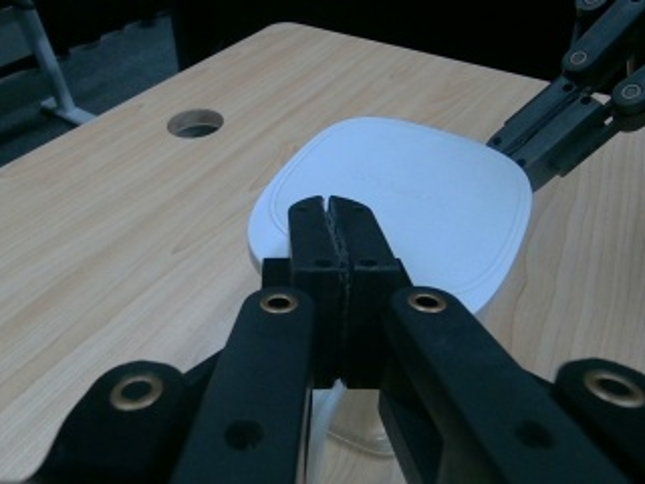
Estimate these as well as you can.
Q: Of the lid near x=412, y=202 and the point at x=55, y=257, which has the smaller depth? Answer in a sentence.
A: The nearer to the camera, of the lid near x=412, y=202 and the point at x=55, y=257, is the lid near x=412, y=202.
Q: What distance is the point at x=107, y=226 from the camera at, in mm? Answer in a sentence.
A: The depth of the point at x=107, y=226 is 286 mm.
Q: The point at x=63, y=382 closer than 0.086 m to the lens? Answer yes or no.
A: no
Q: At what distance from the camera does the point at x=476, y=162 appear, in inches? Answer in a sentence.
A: The range from the camera to the point at x=476, y=162 is 5.2 in.
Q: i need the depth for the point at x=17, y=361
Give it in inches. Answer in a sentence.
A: The estimated depth of the point at x=17, y=361 from the camera is 8.4 in.
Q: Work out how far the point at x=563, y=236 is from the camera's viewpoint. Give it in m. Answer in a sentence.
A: The distance from the camera to the point at x=563, y=236 is 0.294 m.
